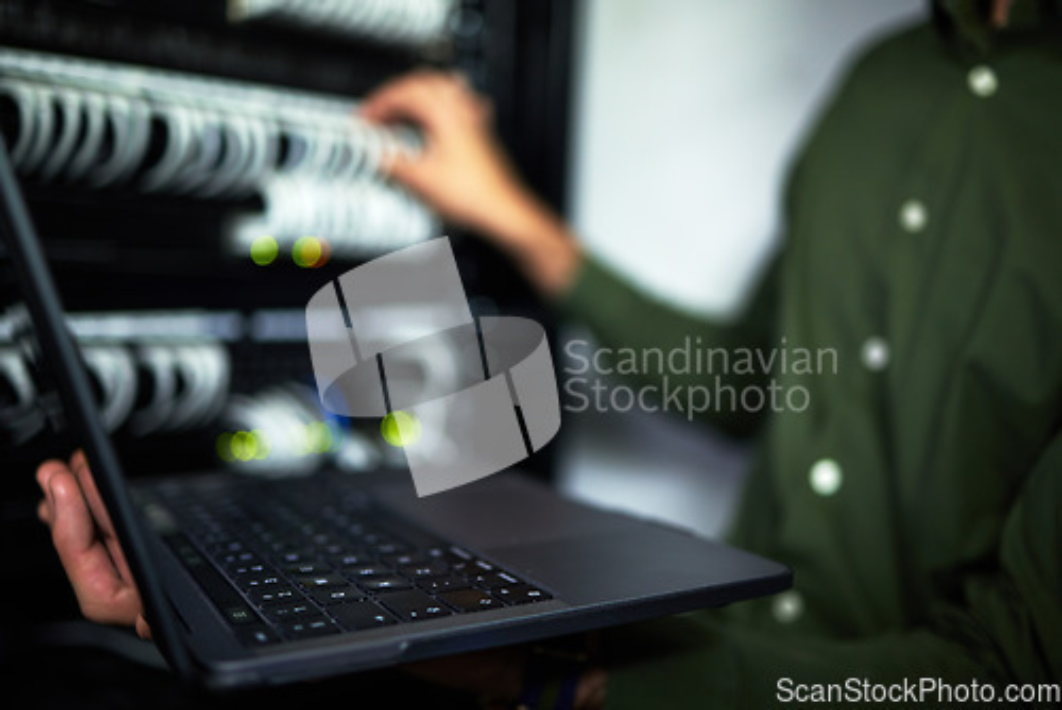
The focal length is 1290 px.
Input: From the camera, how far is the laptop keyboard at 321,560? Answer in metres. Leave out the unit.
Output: 0.677
